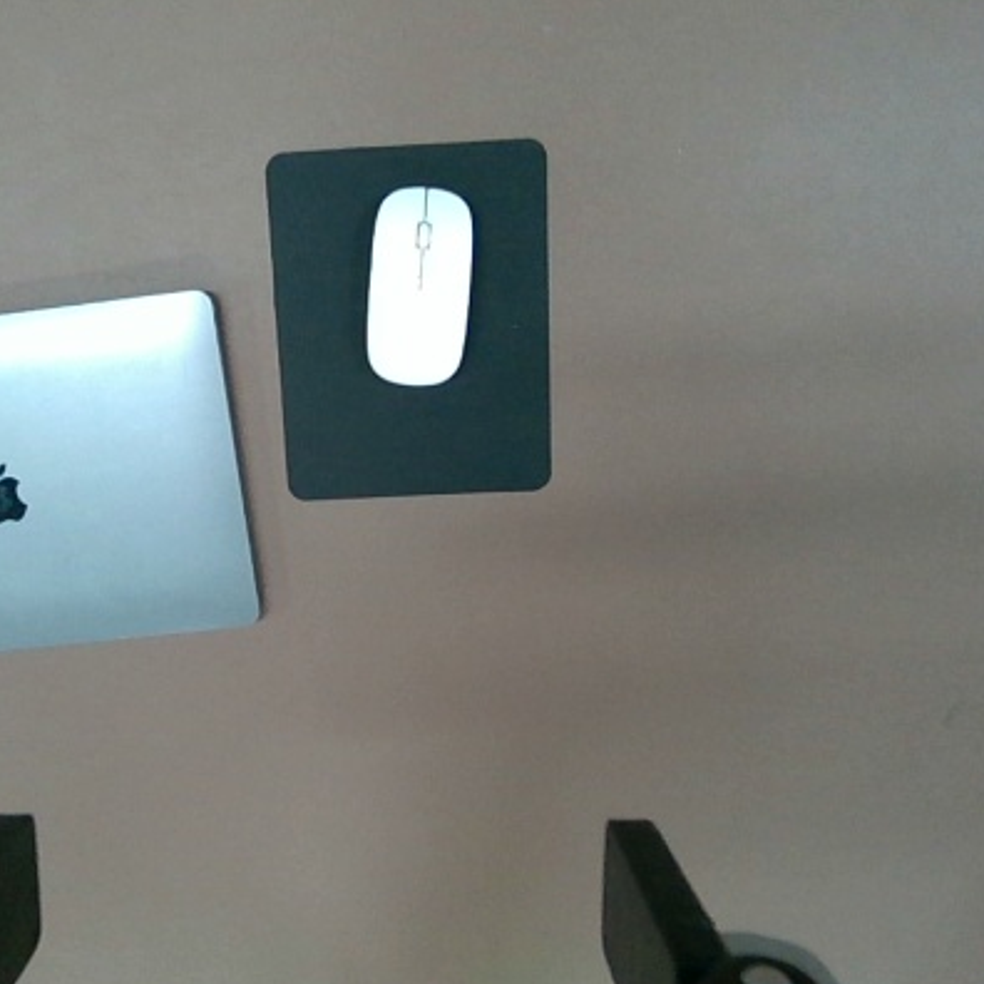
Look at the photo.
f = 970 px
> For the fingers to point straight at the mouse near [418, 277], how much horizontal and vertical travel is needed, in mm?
Right 32 mm / up 160 mm
